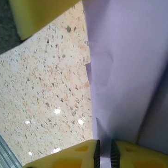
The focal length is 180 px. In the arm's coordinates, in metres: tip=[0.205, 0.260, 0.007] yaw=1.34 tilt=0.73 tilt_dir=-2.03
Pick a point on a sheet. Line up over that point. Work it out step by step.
Sheet: at (140, 61)
Going straight down, the gripper lands at: (107, 147)
Error right in the picture ≈ 0.016 m
Error up in the picture ≈ 0.048 m
Picture right, in the arm's axes = (cos(yaw), sin(yaw)) = (cos(1.34), sin(1.34)) = (0.229, 0.973)
Picture up, in the arm's axes = (-sin(yaw), cos(yaw)) = (-0.973, 0.229)
Move = error right · picture right + error up · picture up = 0.016 · (0.229, 0.973) + 0.048 · (-0.973, 0.229) = (-0.043, 0.027) m
New position = tip + move = (0.205, 0.260) + (-0.043, 0.027) = (0.162, 0.287) m
Distance to move = √((-0.043)² + 0.027²) = 0.051 m
Lined up already (within 0.02 m)? 0.051 ≥ 0.02, so no
